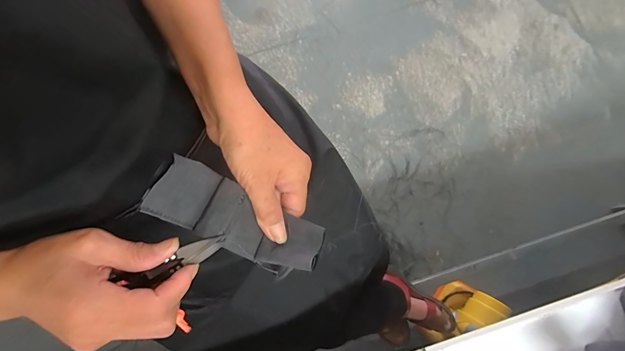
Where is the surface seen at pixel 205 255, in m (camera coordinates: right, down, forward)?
(-0.076, 0.057, 0.239)

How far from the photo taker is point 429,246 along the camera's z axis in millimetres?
1101

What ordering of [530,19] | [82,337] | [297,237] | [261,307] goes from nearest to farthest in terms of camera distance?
[82,337] < [297,237] < [261,307] < [530,19]

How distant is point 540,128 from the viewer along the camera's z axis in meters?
1.203

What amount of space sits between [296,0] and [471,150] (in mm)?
861

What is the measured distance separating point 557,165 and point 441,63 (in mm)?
529

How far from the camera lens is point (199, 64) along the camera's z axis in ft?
0.803

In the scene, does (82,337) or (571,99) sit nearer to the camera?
(82,337)

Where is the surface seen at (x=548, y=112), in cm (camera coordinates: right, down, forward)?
(86.2, -23.0, 122.2)

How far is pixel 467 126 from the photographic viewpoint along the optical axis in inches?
46.17

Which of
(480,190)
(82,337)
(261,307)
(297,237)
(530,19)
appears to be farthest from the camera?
(530,19)

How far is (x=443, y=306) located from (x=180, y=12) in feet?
2.849

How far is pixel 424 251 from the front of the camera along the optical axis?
1099 millimetres

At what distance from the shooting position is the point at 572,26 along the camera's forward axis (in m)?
1.249

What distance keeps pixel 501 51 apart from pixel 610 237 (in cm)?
71.1

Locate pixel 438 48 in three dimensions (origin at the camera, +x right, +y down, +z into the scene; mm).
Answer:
(467, -471, 1244)

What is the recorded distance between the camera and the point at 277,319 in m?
0.448

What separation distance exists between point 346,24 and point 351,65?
0.551ft

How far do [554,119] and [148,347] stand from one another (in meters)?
1.598

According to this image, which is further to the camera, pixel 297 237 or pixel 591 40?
pixel 591 40

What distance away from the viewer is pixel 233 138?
0.236 metres

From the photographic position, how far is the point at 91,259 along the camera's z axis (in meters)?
0.209
